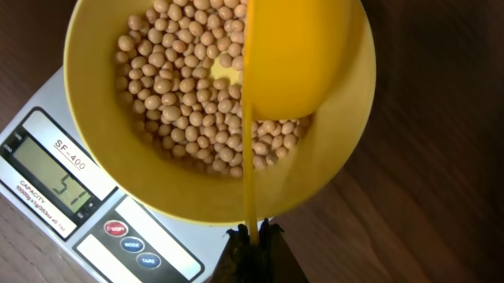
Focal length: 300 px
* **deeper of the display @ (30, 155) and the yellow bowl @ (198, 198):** display
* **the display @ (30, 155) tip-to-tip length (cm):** 5.1
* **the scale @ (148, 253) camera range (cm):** 18.5
